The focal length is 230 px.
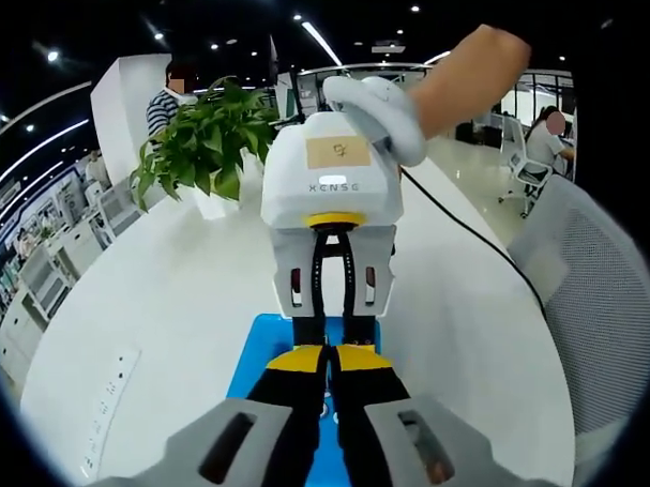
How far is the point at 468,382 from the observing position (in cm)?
16.0

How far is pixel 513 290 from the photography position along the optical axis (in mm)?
230

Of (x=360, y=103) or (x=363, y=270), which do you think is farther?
(x=363, y=270)

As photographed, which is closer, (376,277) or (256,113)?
(376,277)

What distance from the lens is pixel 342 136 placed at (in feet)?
0.280

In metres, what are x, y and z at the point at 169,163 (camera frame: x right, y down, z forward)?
(-0.339, -0.175, 0.385)

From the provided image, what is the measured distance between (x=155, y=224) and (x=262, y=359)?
697 mm

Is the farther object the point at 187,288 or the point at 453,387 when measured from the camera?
the point at 187,288

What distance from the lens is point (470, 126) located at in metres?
3.756

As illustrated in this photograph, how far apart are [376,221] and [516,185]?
10.747ft

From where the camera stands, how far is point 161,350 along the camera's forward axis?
0.762ft

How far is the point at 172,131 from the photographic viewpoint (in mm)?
381

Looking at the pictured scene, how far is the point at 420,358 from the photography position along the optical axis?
19.8 centimetres

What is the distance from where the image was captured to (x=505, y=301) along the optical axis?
0.222 metres

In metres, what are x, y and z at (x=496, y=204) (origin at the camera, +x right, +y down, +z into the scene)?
(1.754, -0.397, 1.807)

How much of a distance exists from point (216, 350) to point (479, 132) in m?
5.586

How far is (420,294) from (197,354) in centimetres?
29.8

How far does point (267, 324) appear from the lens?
21.3 centimetres

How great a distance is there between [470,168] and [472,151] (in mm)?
1226

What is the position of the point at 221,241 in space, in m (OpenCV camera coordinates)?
(-0.222, -0.005, 0.448)

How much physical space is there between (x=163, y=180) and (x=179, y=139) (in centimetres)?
10.6

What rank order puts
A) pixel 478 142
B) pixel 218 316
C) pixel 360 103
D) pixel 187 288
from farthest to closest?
1. pixel 478 142
2. pixel 187 288
3. pixel 218 316
4. pixel 360 103

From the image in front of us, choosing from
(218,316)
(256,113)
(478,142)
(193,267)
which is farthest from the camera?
(478,142)
